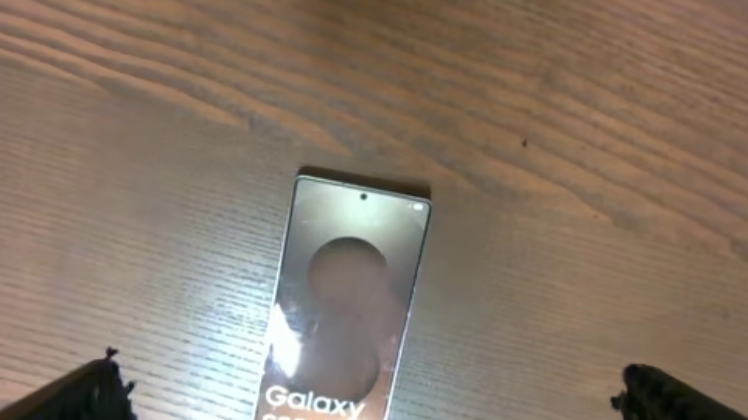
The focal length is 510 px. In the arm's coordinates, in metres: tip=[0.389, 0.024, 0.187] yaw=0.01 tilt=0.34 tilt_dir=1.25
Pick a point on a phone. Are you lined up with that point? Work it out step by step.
Phone: pixel (346, 315)
Going straight down, the gripper lands at: (346, 227)
Error right in the image ~ -0.001 m
Error up in the image ~ -0.051 m
Image right, in the arm's axes = (cos(yaw), sin(yaw)) = (cos(0.01), sin(0.01)) = (1.000, 0.010)
Image up, in the arm's axes = (-sin(yaw), cos(yaw)) = (-0.010, 1.000)
Move = error right * image right + error up * image up = -0.001 * (1.000, 0.010) + (-0.051) * (-0.010, 1.000) = (0.000, -0.051) m
New position = tip + move = (0.389, 0.024) + (0.000, -0.051) = (0.389, -0.027) m
Distance to move = sqrt(0.000**2 + (-0.051)**2) = 0.051 m
Lined up (within 0.02 m)? 0.051 >= 0.02, so no
